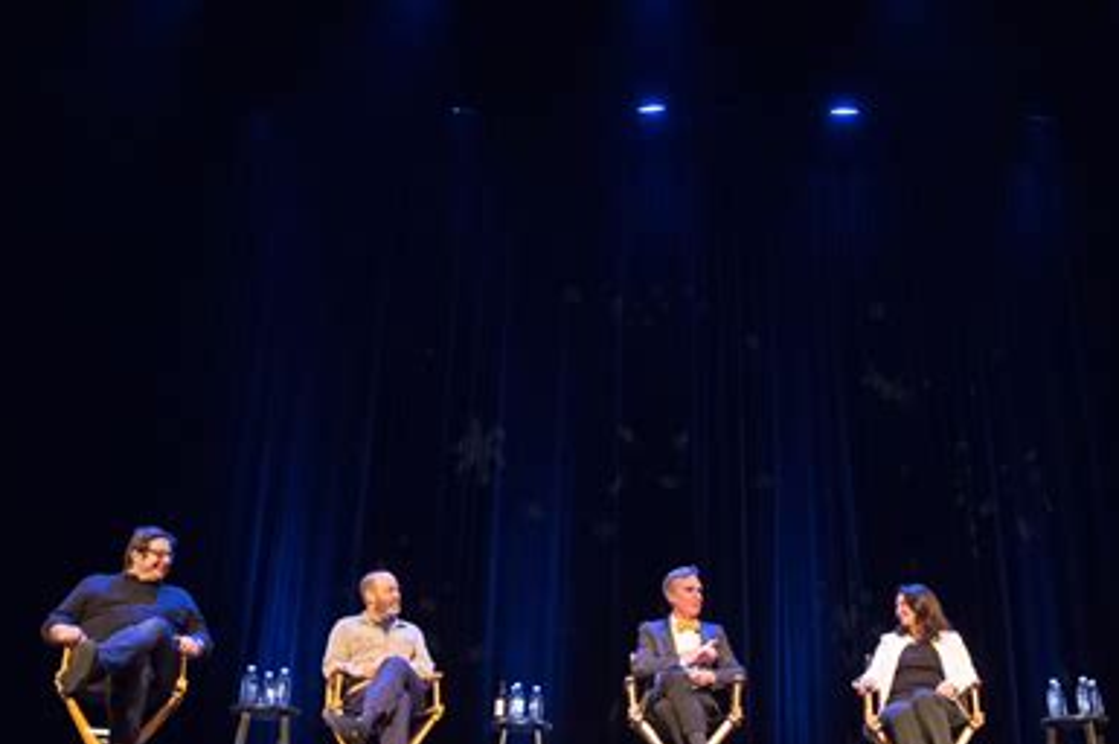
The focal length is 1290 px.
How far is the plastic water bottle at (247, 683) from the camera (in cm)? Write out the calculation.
Edges: (249, 664), (249, 709)
Physical span ~ 18.0 cm
Apparent span = 709 - 664 = 45 px
Depth = focal length * physical span / apparent span = 1290 * 18.0 / 45 = 516.0 cm
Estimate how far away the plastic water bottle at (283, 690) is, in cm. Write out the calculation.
Edges: (283, 666), (283, 709)
Physical span ~ 17.5 cm
Apparent span = 709 - 666 = 43 px
Depth = focal length * physical span / apparent span = 1290 * 17.5 / 43 = 525.0 cm
